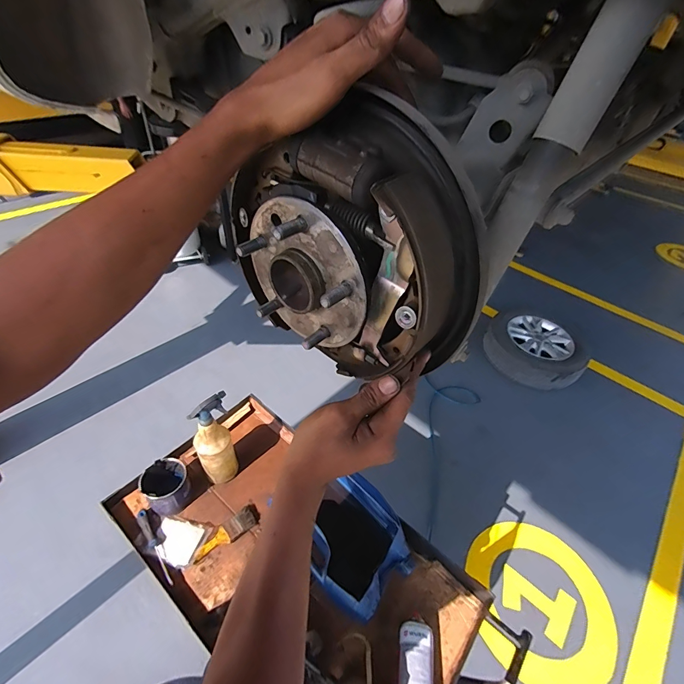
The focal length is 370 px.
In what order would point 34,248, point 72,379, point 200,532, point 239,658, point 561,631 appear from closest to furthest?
1. point 34,248
2. point 239,658
3. point 200,532
4. point 561,631
5. point 72,379

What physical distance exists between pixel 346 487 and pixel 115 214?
2.743 feet

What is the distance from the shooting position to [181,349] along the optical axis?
2.282 meters

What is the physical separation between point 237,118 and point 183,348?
7.298ft

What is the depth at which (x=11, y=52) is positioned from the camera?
507 millimetres

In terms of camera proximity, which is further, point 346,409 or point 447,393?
point 447,393

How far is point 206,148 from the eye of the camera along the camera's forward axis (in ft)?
0.898

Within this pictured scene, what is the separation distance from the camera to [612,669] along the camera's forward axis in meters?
1.341

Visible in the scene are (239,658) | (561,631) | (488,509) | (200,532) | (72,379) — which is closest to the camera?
(239,658)

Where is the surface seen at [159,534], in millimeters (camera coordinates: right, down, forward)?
(-423, 445, 851)

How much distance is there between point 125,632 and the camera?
134.3cm

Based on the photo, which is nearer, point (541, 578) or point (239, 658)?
point (239, 658)

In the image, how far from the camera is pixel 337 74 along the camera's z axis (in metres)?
0.255

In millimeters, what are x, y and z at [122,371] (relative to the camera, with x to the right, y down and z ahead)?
(-1268, 169, 2127)

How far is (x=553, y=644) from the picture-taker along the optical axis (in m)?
1.423

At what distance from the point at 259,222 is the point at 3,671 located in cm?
185.5

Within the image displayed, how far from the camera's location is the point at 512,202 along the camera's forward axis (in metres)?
0.433

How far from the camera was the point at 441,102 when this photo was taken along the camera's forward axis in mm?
644

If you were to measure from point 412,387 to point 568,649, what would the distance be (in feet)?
5.715

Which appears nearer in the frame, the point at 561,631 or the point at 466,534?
the point at 561,631

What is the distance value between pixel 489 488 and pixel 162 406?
181.3cm

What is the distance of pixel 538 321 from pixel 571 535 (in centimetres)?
135.9

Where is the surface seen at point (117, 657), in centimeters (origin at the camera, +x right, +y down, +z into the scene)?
(-78.9, 111.1, 129.5)
